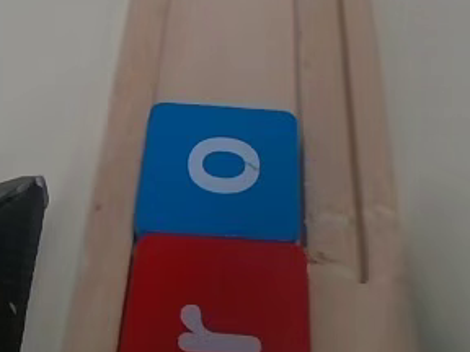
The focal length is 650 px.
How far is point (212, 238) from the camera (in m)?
0.12
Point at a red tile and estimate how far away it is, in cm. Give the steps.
Pixel: (214, 347)
Opposite edges: (122, 323), (309, 336)
Size in the image = √((309 − 122)² + (336 − 323)²) = 187 px
Physical size ≈ 3.2 cm
Depth = focal length × physical size ÷ size in the image = 650 × 3.2 ÷ 187 = 11.1 cm
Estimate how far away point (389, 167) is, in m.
0.14
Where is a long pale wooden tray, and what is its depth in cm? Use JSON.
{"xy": [250, 13], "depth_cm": 17.5}
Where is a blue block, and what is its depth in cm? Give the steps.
Pixel: (221, 167)
Opposite edges: (142, 168), (299, 175)
Size in the image = √((299 − 142)² + (175 − 168)²) = 157 px
Physical size ≈ 3.1 cm
Depth = focal length × physical size ÷ size in the image = 650 × 3.1 ÷ 157 = 12.8 cm
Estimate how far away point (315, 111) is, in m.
0.15
